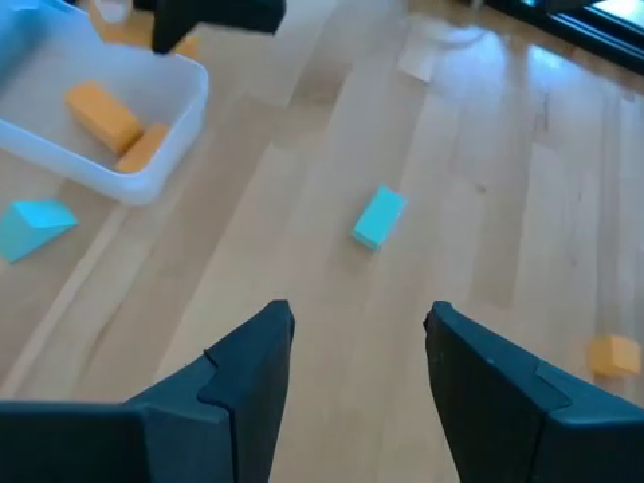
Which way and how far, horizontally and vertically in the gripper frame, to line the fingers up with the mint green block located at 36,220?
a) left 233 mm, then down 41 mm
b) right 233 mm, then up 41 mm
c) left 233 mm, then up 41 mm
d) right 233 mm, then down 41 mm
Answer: a
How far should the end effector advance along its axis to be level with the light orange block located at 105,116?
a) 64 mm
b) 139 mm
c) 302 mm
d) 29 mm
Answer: c
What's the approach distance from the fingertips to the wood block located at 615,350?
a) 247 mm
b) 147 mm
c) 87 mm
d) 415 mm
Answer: a
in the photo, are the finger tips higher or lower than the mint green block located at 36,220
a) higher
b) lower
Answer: b
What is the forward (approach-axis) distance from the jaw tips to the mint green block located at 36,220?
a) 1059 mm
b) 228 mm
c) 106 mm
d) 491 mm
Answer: b
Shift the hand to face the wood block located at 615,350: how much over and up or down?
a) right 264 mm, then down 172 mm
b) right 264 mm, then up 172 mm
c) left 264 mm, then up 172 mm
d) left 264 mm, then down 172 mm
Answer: a
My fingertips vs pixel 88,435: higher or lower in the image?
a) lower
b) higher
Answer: b
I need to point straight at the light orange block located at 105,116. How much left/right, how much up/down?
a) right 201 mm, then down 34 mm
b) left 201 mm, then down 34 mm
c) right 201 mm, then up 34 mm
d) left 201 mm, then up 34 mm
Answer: d
